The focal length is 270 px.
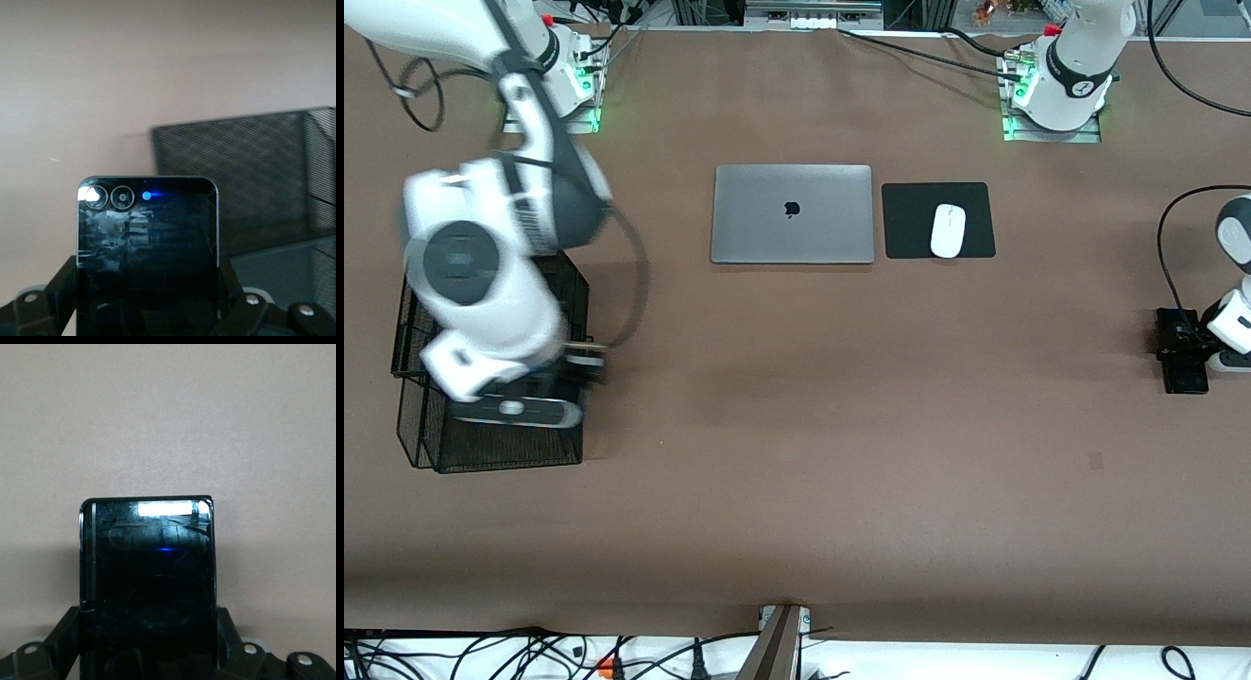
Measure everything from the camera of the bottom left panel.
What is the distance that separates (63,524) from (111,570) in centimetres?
4.1

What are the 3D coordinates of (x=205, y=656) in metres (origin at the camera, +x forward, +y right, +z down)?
(0.134, 0.019, 0.072)

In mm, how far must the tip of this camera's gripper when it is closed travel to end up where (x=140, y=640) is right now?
30

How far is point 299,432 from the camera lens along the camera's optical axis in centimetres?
15.9

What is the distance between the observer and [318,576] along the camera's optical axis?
15.8 centimetres

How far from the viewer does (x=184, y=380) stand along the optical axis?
156 millimetres

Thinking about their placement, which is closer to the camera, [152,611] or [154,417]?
[152,611]

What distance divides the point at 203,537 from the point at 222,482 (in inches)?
1.50

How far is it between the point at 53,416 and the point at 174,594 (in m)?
0.118

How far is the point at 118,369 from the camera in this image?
6.07 inches

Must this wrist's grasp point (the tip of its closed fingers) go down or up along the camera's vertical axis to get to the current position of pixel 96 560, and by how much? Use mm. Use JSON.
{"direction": "up", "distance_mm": 40}

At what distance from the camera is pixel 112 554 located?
0.446 ft

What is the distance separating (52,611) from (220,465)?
0.413 feet

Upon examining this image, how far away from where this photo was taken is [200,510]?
13.9 centimetres

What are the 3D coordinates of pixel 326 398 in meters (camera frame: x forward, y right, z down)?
(0.160, 0.093, -0.066)

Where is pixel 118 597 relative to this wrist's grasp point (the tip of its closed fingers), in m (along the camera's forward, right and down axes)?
(-0.029, -0.013, -0.021)

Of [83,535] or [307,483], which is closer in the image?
[83,535]

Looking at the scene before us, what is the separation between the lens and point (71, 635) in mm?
134

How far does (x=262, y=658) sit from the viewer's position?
0.103m

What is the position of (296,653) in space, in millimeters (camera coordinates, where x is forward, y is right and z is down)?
(105, 50, 55)

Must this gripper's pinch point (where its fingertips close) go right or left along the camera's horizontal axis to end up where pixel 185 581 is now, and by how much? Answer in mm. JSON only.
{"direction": "right", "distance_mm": 21}

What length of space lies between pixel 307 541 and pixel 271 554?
0.075 ft

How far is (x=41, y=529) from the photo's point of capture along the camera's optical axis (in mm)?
151

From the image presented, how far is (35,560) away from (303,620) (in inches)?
6.21
